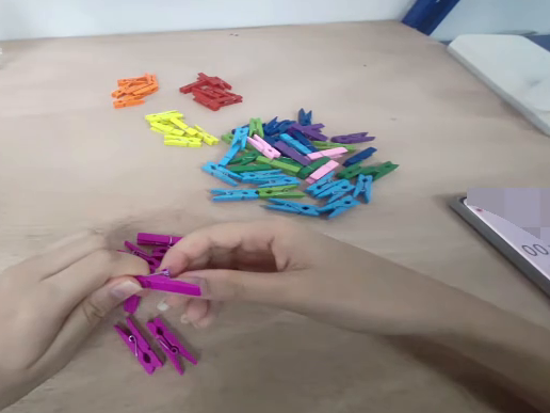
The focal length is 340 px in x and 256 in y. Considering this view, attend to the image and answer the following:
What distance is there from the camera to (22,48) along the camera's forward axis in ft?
1.16

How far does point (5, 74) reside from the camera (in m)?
0.31

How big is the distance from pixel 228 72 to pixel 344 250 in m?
0.32

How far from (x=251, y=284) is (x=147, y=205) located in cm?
12.8

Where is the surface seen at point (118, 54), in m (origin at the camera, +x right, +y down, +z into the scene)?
(-0.186, -0.263, 0.385)

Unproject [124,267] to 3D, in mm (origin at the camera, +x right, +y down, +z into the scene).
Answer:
(-68, 40, 161)

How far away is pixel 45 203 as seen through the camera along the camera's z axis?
0.791 ft

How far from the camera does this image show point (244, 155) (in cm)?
32.2

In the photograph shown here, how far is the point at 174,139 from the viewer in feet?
1.03

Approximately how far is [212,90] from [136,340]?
316mm

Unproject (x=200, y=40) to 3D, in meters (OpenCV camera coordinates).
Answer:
(-0.088, -0.313, 0.455)

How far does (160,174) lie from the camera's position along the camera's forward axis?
291 millimetres

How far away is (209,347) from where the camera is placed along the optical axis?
22.6 centimetres

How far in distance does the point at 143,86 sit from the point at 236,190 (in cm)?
20.2

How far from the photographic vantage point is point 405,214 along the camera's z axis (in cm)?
33.3

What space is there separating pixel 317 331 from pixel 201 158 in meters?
0.18

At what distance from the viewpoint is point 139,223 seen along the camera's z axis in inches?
10.10

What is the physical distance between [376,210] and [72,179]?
0.24 m
